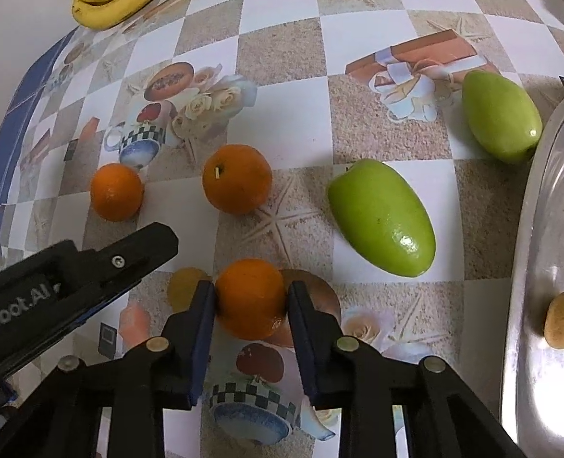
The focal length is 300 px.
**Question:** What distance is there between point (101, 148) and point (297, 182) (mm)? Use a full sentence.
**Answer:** The actual distance between point (101, 148) and point (297, 182) is close to 186 millimeters.

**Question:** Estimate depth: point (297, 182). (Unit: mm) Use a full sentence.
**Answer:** In this image, the depth of point (297, 182) is roughly 157 millimeters.

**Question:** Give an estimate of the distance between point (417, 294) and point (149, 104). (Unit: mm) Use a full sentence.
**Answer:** The actual distance between point (417, 294) and point (149, 104) is close to 235 millimeters.

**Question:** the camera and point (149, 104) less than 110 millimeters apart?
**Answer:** no

